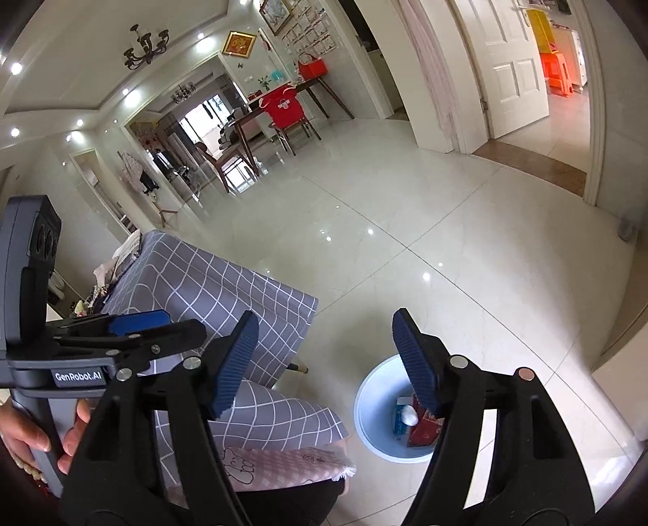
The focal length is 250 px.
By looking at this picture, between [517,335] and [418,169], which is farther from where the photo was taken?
[418,169]

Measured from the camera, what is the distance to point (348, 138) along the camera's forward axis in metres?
2.39

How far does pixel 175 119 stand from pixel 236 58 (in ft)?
5.79

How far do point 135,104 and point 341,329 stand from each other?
15.751 ft

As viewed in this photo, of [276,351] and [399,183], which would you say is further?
[399,183]

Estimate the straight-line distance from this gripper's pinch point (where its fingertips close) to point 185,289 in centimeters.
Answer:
26.5

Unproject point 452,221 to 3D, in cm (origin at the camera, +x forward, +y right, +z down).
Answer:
(101.3, 56.8, -12.9)

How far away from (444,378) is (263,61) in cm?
490.1

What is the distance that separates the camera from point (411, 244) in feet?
3.40

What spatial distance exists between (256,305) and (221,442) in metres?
0.26

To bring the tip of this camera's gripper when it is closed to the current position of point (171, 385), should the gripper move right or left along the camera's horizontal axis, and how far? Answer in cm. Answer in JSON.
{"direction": "left", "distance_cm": 5.1}

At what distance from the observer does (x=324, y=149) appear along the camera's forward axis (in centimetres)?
243.7

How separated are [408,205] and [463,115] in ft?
2.27

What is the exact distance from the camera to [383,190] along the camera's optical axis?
142.7 cm

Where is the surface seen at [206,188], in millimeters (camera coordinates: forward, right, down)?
(3906, -2054, -1074)

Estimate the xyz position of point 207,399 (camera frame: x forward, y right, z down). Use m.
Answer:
(0.062, -0.037, 0.047)

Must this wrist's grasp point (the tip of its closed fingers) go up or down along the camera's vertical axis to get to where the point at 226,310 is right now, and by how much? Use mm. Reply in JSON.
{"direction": "down", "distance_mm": 60}

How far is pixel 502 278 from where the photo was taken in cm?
72.1

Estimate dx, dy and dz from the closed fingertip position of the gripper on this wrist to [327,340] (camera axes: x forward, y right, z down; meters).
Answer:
(0.762, 0.007, 0.299)

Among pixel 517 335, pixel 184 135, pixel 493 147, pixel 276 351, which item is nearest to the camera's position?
pixel 276 351

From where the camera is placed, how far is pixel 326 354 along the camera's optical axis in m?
0.85

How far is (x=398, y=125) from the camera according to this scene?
6.897 feet

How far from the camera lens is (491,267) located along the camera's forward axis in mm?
771

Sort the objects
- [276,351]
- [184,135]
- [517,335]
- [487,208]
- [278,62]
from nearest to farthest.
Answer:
[276,351] → [517,335] → [487,208] → [278,62] → [184,135]

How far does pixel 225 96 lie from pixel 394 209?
4.55 m

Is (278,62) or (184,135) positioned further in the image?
(184,135)

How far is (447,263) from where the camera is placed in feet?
2.90
